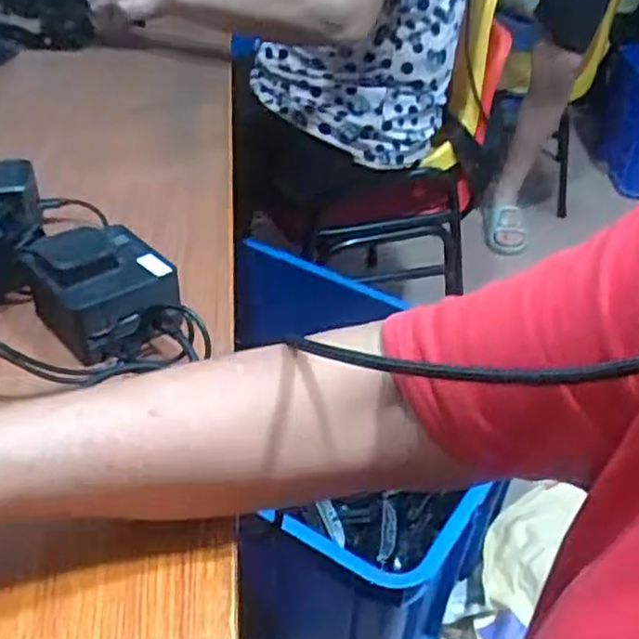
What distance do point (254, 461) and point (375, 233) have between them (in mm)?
880

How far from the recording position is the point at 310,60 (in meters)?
1.02

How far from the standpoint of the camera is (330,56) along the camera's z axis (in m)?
1.01

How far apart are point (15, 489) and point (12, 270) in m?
0.21

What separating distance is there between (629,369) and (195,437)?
17.5 cm

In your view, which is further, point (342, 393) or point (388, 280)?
point (388, 280)

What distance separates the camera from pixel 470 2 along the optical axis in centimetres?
102.1

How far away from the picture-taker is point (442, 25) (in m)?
0.99

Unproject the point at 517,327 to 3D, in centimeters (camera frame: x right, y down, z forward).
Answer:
(7.9, 0.3, 27.4)

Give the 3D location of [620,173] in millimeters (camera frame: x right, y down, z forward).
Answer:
(954, -462, 2190)

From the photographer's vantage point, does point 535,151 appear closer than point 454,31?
No

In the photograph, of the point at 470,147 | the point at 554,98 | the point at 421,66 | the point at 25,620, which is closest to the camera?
the point at 25,620

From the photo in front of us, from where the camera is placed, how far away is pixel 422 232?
1180 millimetres

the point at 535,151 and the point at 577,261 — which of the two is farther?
the point at 535,151

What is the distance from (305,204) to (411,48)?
0.891 ft

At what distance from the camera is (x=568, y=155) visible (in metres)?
2.12

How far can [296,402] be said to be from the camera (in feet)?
1.02

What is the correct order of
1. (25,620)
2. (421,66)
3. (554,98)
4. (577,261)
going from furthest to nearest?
(554,98) > (421,66) > (25,620) > (577,261)

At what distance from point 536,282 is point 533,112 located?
150.7 centimetres

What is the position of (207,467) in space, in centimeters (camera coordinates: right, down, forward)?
(-4.9, 6.4, 30.1)

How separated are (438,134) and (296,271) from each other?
31.5 cm

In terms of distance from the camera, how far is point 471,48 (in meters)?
1.07

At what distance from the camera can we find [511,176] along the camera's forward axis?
171.7 centimetres
